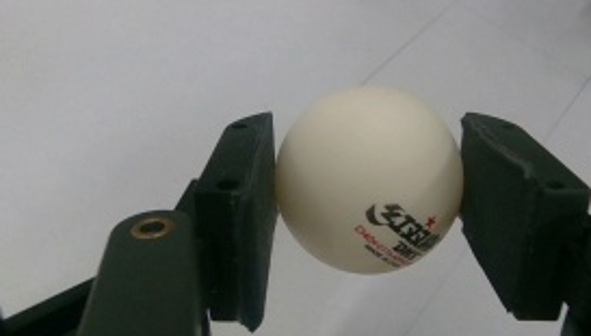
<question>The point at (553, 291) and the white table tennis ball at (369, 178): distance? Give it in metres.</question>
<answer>Approx. 0.040 metres.</answer>
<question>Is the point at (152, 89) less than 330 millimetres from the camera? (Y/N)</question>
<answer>Y.</answer>
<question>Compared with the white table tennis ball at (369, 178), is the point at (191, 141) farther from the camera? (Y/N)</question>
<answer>Y.</answer>
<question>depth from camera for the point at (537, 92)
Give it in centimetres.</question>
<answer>Approx. 25.1 centimetres.</answer>
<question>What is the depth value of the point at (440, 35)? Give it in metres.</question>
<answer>Approx. 0.272 metres.</answer>
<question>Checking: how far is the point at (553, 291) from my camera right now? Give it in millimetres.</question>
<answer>Approx. 83 millimetres.</answer>
